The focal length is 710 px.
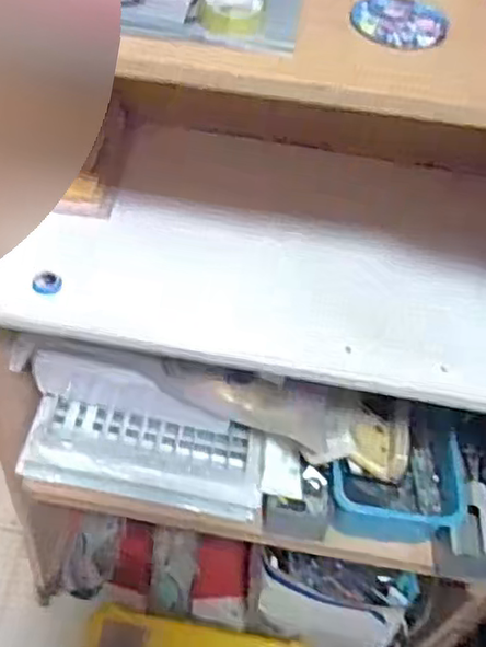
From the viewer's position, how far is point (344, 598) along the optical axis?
1.25 m

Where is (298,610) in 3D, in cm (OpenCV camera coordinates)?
(10.4, 55.2, 144.1)

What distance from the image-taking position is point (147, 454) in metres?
0.99

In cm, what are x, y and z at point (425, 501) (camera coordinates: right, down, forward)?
(24.5, 24.0, 101.1)

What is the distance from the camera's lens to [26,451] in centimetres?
98.4

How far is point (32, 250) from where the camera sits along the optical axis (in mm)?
747

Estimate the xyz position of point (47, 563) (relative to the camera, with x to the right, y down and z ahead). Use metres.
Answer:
(-0.372, 0.452, 1.368)

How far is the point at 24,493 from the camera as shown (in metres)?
1.03

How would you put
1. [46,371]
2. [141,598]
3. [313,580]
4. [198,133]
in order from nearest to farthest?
[198,133] < [46,371] < [313,580] < [141,598]

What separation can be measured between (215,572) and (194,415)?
1.820ft

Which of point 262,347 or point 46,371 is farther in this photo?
point 46,371

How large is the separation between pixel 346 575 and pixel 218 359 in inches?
24.66

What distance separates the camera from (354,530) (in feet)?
3.33

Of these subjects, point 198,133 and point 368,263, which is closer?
point 368,263

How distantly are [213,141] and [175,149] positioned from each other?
0.05 meters

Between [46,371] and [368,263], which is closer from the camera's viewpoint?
[368,263]

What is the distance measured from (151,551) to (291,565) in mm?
314

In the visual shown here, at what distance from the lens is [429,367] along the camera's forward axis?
2.342 ft

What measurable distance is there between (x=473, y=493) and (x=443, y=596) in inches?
10.23

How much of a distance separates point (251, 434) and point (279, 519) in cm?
13.2

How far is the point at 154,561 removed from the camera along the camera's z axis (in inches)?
55.61

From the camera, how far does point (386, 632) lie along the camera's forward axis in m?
1.25

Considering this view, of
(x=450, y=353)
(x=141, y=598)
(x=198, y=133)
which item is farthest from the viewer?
(x=141, y=598)
